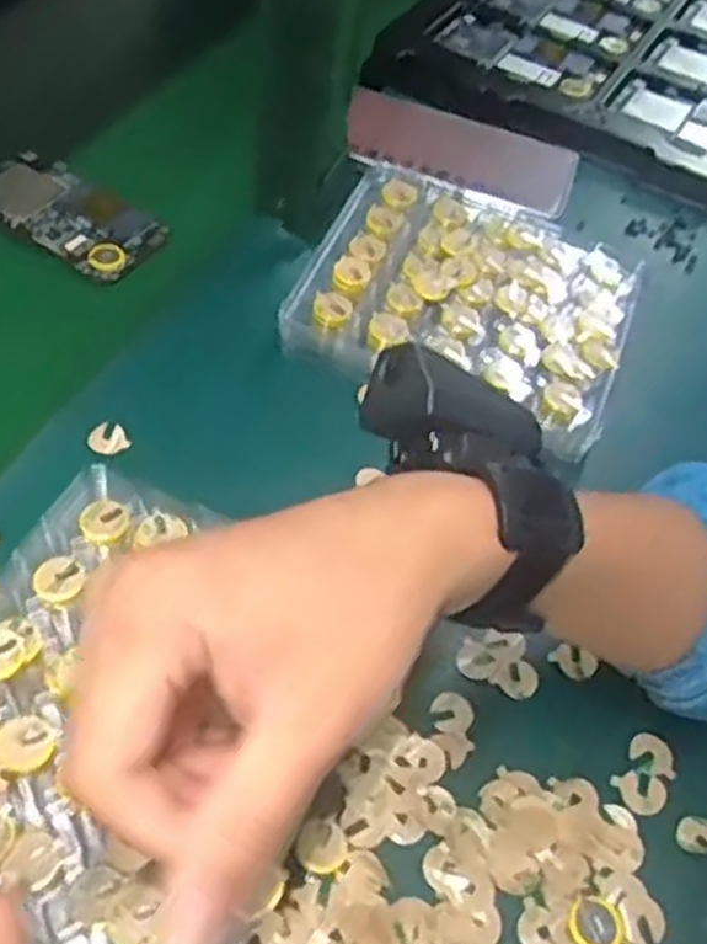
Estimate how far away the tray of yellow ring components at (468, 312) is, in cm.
51.5
